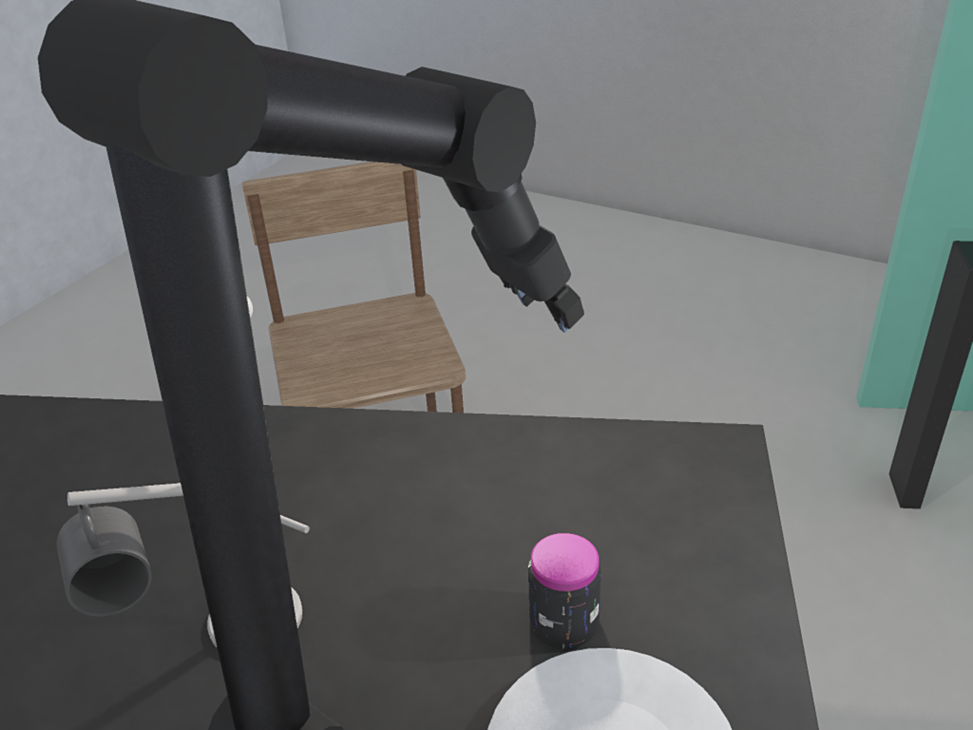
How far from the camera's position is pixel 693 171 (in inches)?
143.46

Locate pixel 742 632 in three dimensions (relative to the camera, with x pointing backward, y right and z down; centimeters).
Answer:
(-111.2, 30.1, 31.4)

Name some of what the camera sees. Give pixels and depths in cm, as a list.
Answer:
- jar (564, 590): 104.3 cm

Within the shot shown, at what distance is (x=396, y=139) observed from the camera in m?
0.726

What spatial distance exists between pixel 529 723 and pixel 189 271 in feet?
2.132

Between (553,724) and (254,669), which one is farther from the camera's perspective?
(553,724)

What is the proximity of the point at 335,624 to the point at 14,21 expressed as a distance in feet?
9.248

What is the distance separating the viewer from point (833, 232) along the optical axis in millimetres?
3495

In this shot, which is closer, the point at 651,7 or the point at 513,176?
the point at 513,176

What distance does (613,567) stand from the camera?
1.200 meters

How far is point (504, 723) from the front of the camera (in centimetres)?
100.8

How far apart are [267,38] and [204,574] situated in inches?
151.67

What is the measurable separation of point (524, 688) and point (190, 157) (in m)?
0.716

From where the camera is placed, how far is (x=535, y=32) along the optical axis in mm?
3659

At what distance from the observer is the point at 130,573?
1032 mm

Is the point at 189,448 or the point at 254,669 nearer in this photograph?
the point at 189,448

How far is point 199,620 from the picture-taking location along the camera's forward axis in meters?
1.162

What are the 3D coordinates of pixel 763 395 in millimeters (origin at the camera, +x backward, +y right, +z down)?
(-2867, 839, 93)
